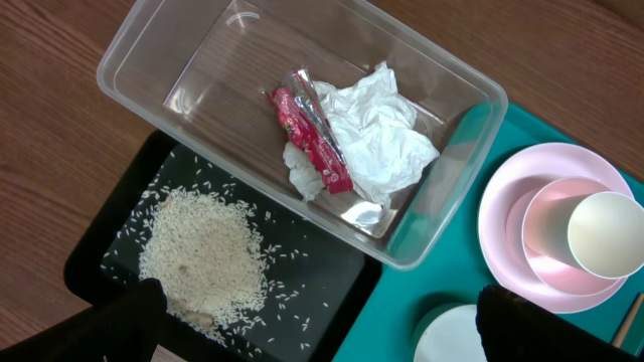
check: width of the red wrapper < 3 in? (yes/no)
Yes.
The red wrapper length? No need to be exact.
5 in.
Tell me which of the black tray and the white cup sits nearer to the lens.
The white cup.
